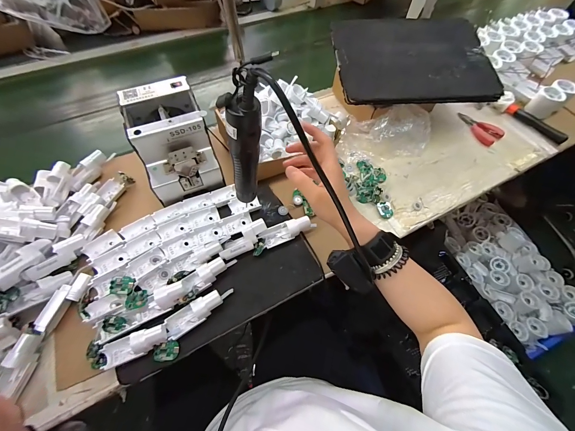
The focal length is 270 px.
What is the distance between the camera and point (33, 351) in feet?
1.30

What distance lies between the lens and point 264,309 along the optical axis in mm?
451

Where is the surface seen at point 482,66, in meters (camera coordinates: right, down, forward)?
(0.435, -0.333, 0.603)

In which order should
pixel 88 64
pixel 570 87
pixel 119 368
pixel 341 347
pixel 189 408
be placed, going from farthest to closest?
pixel 88 64, pixel 570 87, pixel 341 347, pixel 189 408, pixel 119 368

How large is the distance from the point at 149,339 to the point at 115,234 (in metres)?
0.21

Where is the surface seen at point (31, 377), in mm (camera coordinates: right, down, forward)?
(-376, 238, 395)

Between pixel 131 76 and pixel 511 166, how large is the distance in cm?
112.8

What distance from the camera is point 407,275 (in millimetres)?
387

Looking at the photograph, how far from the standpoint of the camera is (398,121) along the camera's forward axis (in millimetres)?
610

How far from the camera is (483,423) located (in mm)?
212

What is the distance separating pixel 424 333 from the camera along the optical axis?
372mm

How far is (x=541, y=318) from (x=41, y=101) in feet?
5.39

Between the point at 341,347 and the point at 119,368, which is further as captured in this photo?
the point at 341,347

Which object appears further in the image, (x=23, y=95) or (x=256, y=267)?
(x=23, y=95)

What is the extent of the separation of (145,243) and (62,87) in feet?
2.24

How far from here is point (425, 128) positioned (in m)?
0.62

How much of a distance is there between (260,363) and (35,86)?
96.5 cm

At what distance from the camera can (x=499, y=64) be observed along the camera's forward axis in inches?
29.16

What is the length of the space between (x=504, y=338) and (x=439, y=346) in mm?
482

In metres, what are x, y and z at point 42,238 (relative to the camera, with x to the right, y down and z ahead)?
(-0.397, 0.038, 0.436)

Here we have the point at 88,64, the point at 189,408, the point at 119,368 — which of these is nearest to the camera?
the point at 119,368

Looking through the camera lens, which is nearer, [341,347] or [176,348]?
[176,348]

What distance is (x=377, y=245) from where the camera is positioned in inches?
13.94
